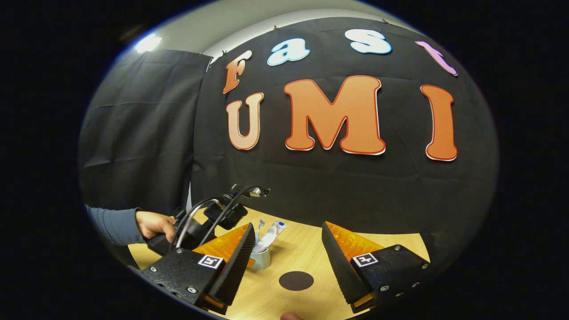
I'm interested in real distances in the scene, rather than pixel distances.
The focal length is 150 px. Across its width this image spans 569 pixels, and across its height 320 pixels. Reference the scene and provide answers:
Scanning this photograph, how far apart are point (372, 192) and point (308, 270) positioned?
14.21 inches

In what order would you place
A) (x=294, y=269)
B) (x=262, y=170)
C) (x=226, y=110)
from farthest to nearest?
1. (x=226, y=110)
2. (x=262, y=170)
3. (x=294, y=269)

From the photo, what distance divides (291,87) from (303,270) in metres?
0.74

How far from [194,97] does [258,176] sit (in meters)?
0.82

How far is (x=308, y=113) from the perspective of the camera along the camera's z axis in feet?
1.54

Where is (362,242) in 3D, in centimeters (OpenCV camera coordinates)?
(6.4, 7.4, 8.9)

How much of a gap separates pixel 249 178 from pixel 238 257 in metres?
0.65

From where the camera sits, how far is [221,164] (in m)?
0.82

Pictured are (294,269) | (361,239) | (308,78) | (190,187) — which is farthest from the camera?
(190,187)

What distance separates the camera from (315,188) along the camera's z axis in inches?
20.73

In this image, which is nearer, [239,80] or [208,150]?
[239,80]

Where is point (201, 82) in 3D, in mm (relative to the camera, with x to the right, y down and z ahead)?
(-660, -728, 774)

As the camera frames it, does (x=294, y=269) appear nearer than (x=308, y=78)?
Yes

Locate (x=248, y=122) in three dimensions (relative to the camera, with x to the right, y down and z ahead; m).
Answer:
(-0.184, -0.230, 0.646)

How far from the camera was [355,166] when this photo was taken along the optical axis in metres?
0.43

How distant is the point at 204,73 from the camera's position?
778mm

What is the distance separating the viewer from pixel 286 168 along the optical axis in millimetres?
575

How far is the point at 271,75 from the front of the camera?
1.760 ft

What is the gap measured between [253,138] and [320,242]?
588mm

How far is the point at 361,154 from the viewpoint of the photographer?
406 mm

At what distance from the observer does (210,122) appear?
0.78m

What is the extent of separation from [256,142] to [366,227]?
0.63 m
